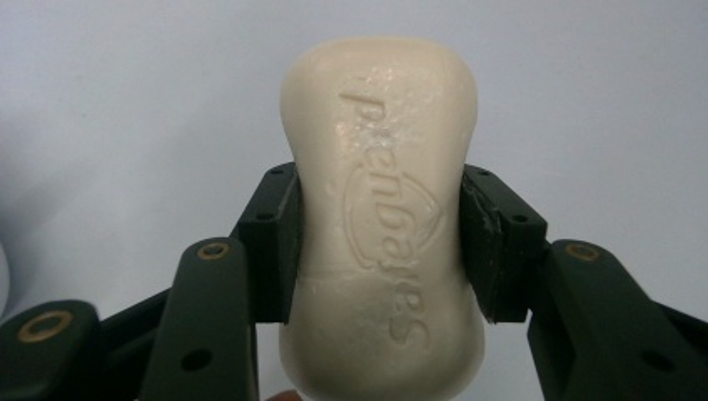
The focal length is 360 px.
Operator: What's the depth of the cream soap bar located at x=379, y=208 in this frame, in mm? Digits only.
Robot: 78
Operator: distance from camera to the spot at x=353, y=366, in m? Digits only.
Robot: 0.08
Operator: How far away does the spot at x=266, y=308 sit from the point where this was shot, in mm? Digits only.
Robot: 77
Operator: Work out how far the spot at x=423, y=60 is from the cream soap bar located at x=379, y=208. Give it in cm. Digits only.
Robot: 3
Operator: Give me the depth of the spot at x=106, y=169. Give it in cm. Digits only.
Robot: 18
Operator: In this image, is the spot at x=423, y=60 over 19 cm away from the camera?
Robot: No
